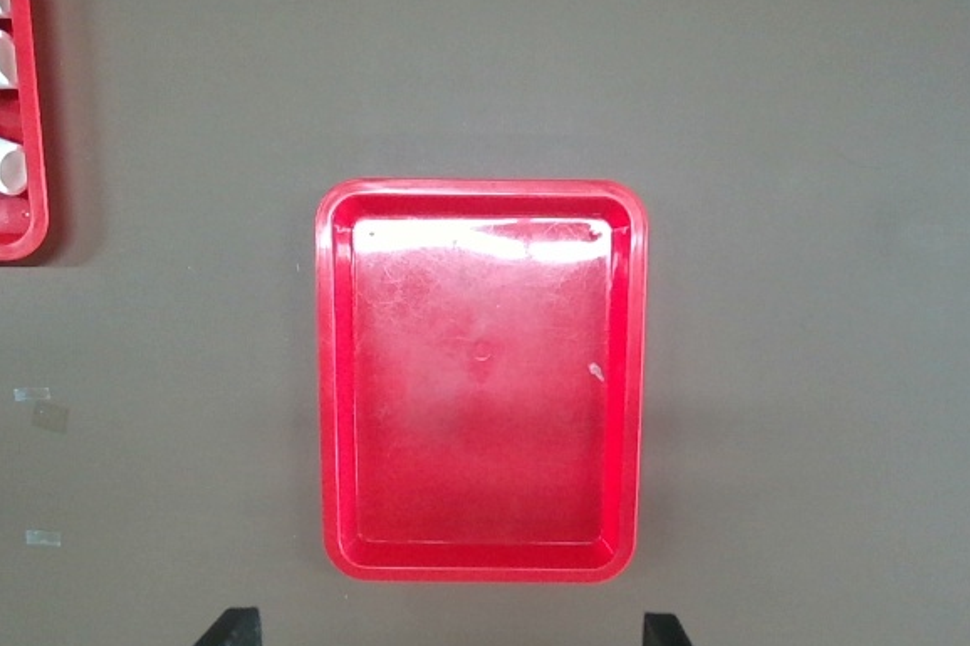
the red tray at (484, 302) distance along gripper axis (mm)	399
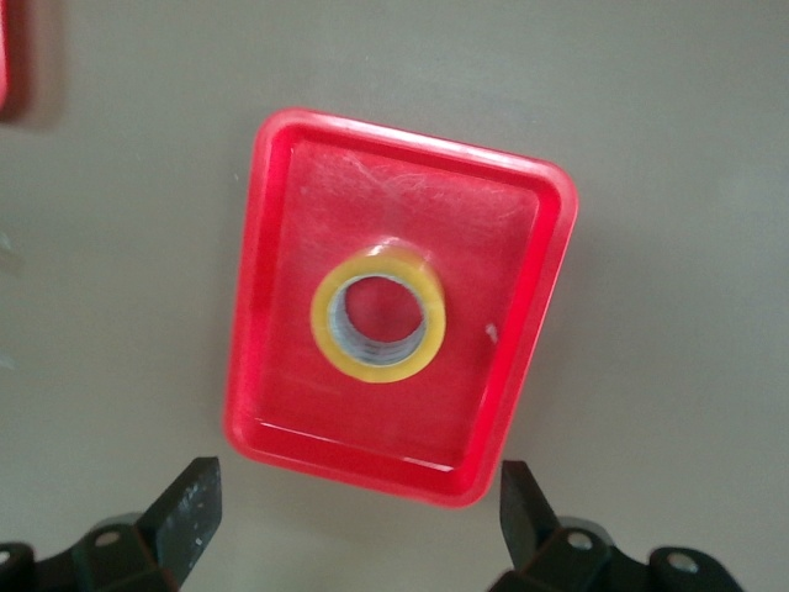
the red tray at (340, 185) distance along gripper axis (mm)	269
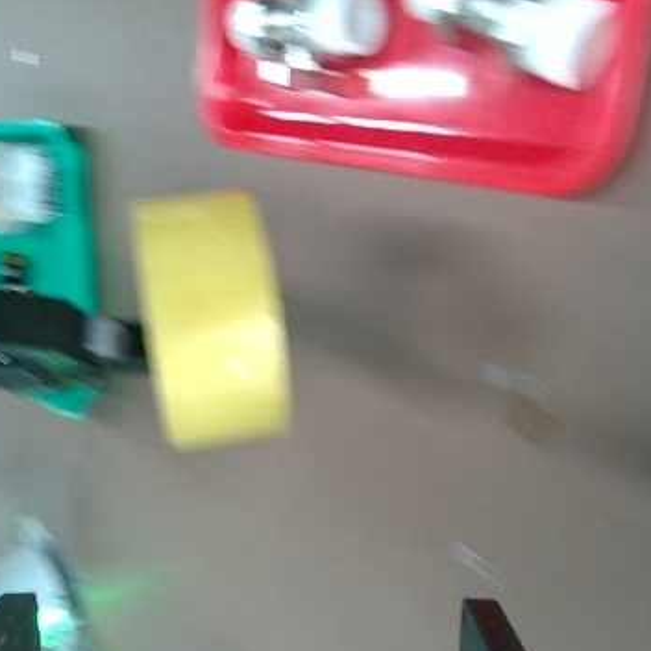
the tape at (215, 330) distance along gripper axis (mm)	149
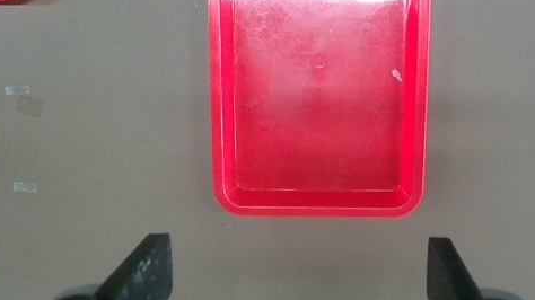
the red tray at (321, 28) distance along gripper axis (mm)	399
